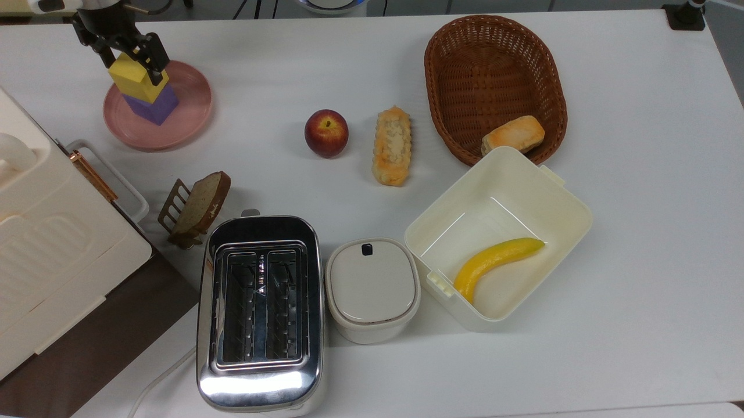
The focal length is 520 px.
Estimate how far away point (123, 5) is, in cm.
75.2
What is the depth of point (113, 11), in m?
0.74
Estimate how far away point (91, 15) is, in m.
0.73
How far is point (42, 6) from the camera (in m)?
0.69
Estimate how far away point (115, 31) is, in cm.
76.4
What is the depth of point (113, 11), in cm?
73.8
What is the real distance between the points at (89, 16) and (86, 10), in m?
0.009
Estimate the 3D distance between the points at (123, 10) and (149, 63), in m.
0.10
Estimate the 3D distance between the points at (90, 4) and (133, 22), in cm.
7.8
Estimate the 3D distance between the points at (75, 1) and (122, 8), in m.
0.07
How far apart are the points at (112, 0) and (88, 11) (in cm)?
4.2
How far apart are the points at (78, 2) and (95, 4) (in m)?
0.02
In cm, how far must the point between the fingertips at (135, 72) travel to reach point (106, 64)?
4.7
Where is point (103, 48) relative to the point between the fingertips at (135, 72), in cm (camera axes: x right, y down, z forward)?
-3.9, -3.2, -2.9
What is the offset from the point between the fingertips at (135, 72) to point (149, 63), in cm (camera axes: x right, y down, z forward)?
4.8, 0.1, -5.6
